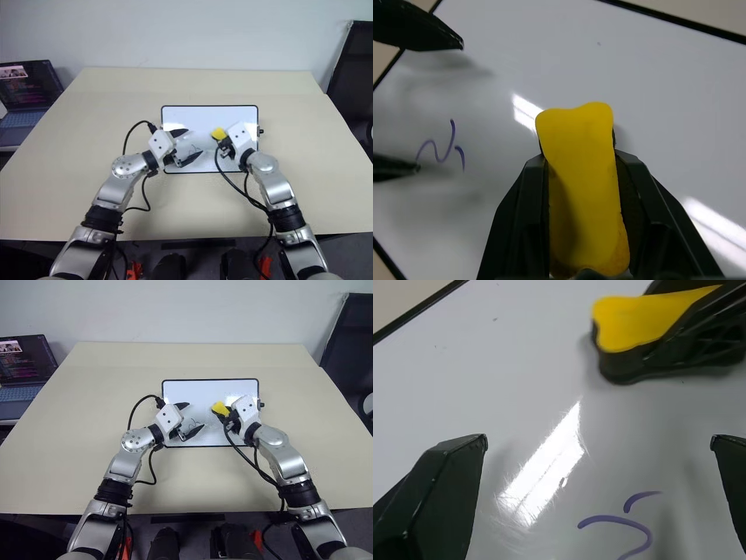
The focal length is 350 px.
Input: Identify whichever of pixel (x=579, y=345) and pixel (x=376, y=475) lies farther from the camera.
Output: pixel (x=579, y=345)
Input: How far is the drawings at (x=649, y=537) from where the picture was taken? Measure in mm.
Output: 122 millimetres
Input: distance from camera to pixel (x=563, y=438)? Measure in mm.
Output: 138 millimetres
